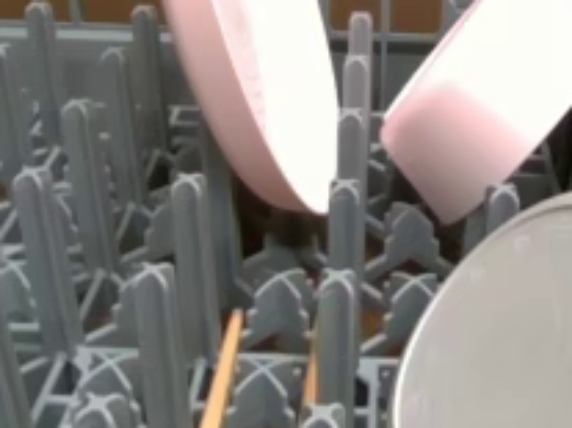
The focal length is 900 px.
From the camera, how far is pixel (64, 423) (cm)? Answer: 31 centimeters.
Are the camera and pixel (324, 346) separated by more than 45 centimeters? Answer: No.
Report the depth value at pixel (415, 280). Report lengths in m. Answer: 0.34 meters.
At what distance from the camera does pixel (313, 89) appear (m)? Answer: 0.43 meters.
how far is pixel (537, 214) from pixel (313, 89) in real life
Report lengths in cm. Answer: 20 centimeters.
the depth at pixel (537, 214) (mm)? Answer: 239 millimeters.
